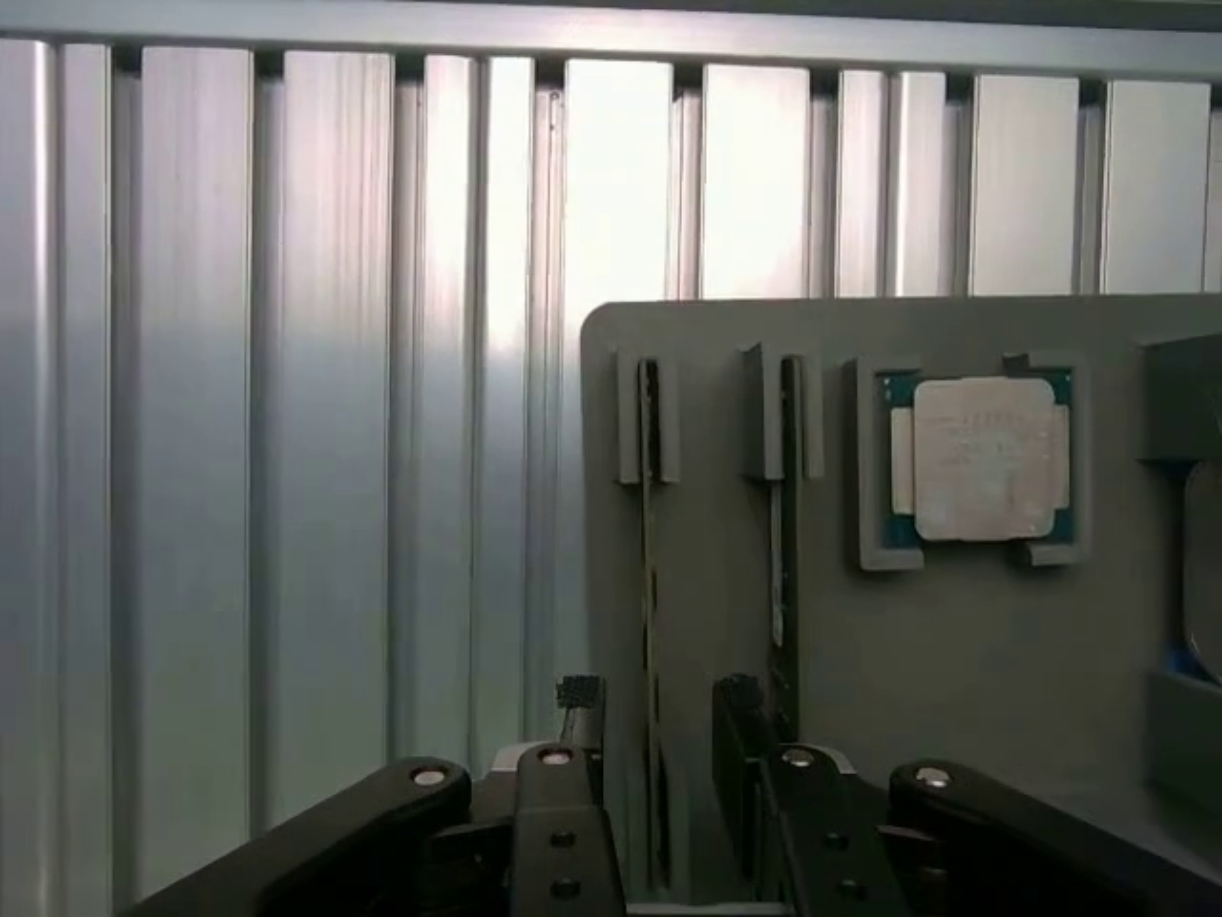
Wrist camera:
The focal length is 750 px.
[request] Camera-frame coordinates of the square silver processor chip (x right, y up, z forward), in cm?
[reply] [9.9, 0.7, 19.6]
